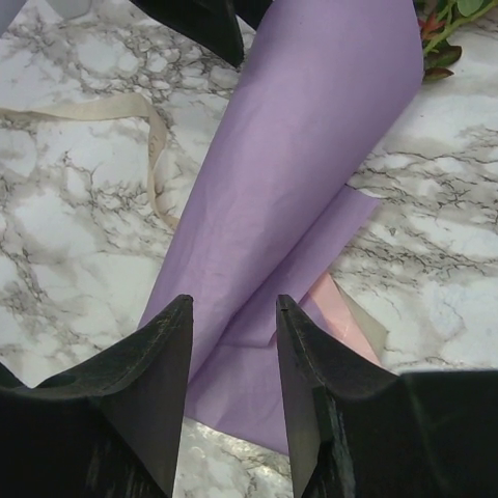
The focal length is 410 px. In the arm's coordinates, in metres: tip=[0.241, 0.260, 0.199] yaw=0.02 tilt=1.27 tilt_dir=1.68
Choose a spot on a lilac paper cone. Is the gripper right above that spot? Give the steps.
Lilac paper cone: at (333, 72)
Where the gripper would land: (312, 363)
Gap right in the picture ≈ 0.044 m
Gap up in the picture ≈ 0.181 m
Picture right, in the arm's axes = (cos(yaw), sin(yaw)) = (cos(0.02), sin(0.02)) = (1.000, 0.020)
Picture up, in the arm's axes = (-sin(yaw), cos(yaw)) = (-0.020, 1.000)
Move = gap right × picture right + gap up × picture up = 0.044 × (1.000, 0.020) + 0.181 × (-0.020, 1.000) = (0.040, 0.182) m
Goal = tip + move = (0.241, 0.260) + (0.040, 0.182) = (0.281, 0.442) m
Length of the move = √(0.040² + 0.182²) = 0.186 m
Lined up (within 0.02 m)? 0.186 ≥ 0.02, so no
